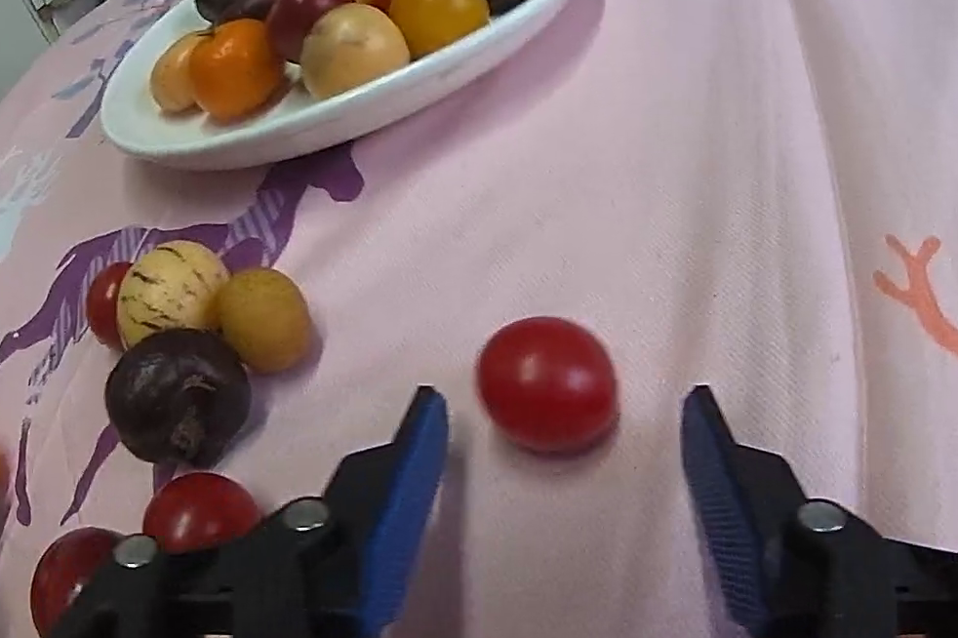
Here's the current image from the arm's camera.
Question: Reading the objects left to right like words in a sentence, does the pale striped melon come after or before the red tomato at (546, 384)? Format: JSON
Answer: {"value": "before"}

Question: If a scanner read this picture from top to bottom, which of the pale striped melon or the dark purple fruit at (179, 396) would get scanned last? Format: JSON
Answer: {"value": "the dark purple fruit"}

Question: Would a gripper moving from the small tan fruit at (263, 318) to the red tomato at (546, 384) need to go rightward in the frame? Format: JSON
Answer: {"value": "yes"}

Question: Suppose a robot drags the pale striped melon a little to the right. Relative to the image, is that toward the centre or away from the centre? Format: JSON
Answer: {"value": "toward the centre"}

